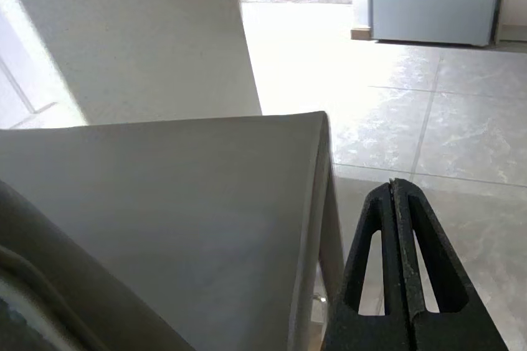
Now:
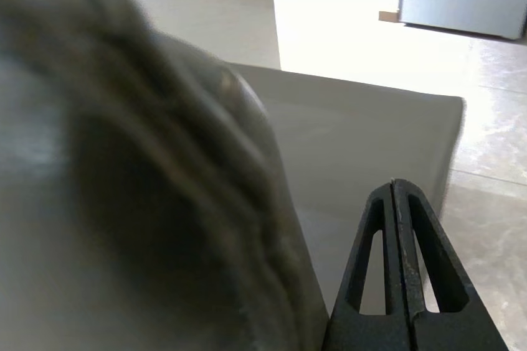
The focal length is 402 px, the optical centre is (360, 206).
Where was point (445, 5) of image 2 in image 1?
[416, 19]
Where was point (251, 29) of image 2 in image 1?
[224, 59]
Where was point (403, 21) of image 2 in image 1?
[375, 38]
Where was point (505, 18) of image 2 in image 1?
[473, 27]
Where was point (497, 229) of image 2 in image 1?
[476, 228]
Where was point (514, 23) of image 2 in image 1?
[482, 31]
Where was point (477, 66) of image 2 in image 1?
[449, 75]
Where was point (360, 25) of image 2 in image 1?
[332, 45]
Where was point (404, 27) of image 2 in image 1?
[376, 43]
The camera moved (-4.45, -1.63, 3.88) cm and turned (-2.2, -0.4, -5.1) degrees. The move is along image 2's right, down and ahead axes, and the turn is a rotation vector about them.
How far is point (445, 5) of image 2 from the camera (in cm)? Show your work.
Match in image 1: (416, 19)
Lens distortion: small
Without the rotation = (416, 19) rotated by (2.2, 0.4, 5.1) degrees = (437, 6)
Disparity in x = 437 - 445 = -8 px, too small to triangulate
Depth ≈ 204.7 cm
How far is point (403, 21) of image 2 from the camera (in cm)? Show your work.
Match in image 1: (375, 38)
Lens distortion: small
Without the rotation = (375, 38) rotated by (2.2, 0.4, 5.1) degrees = (394, 22)
Disparity in x = 394 - 403 = -9 px, too small to triangulate
Depth ≈ 216.8 cm
